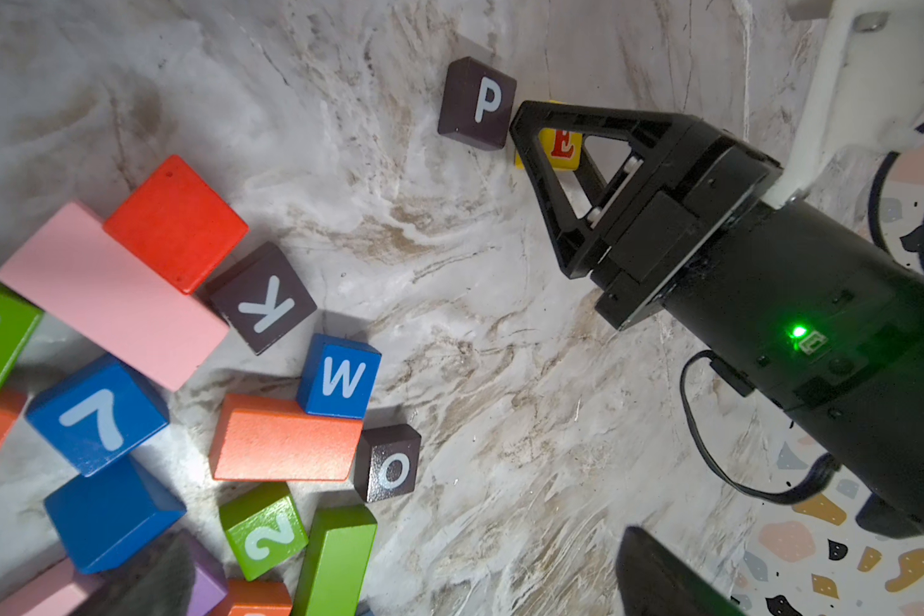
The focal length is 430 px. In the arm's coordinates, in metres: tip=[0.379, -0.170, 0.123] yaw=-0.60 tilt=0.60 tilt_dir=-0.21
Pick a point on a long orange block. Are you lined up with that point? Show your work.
Long orange block: at (270, 442)
Where the gripper would land if it went straight down: (270, 379)
Gap right in the picture: about -0.005 m
Gap up in the picture: about -0.019 m
Picture right, in the arm's axes = (cos(yaw), sin(yaw)) = (cos(-0.60), sin(-0.60)) = (0.825, -0.565)
Picture up, in the arm's axes = (-sin(yaw), cos(yaw)) = (0.565, 0.825)
Move = gap right * picture right + gap up * picture up = -0.005 * (0.825, -0.565) + (-0.019) * (0.565, 0.825) = (-0.015, -0.013) m
New position = tip + move = (0.379, -0.170) + (-0.015, -0.013) = (0.364, -0.183) m
Distance to move = sqrt((-0.015)^2 + (-0.013)^2) = 0.01985 m
Lined up (within 0.02 m)? 0.01985 < 0.02, so yes
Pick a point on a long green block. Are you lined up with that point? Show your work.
Long green block: at (346, 526)
Where the gripper would land if it went straight down: (270, 379)
Gap right in the picture: about 0.028 m
Gap up in the picture: about -0.073 m
Picture right, in the arm's axes = (cos(yaw), sin(yaw)) = (cos(-0.60), sin(-0.60)) = (0.825, -0.565)
Picture up, in the arm's axes = (-sin(yaw), cos(yaw)) = (0.565, 0.825)
Move = gap right * picture right + gap up * picture up = 0.028 * (0.825, -0.565) + (-0.073) * (0.565, 0.825) = (-0.018, -0.076) m
New position = tip + move = (0.379, -0.170) + (-0.018, -0.076) = (0.361, -0.246) m
Distance to move = sqrt((-0.018)^2 + (-0.076)^2) = 0.078 m
Lined up (within 0.02 m)? 0.078 >= 0.02, so no
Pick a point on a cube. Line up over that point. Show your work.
Cube: at (262, 523)
Where the gripper would land if it went straight down: (270, 379)
Gap right in the picture: about -0.011 m
Gap up in the picture: about -0.055 m
Picture right, in the arm's axes = (cos(yaw), sin(yaw)) = (cos(-0.60), sin(-0.60)) = (0.825, -0.565)
Picture up, in the arm's axes = (-sin(yaw), cos(yaw)) = (0.565, 0.825)
Move = gap right * picture right + gap up * picture up = -0.011 * (0.825, -0.565) + (-0.055) * (0.565, 0.825) = (-0.040, -0.039) m
New position = tip + move = (0.379, -0.170) + (-0.040, -0.039) = (0.339, -0.209) m
Distance to move = sqrt((-0.040)^2 + (-0.039)^2) = 0.056 m
Lined up before moving (within 0.02 m)? 0.056 >= 0.02, so no
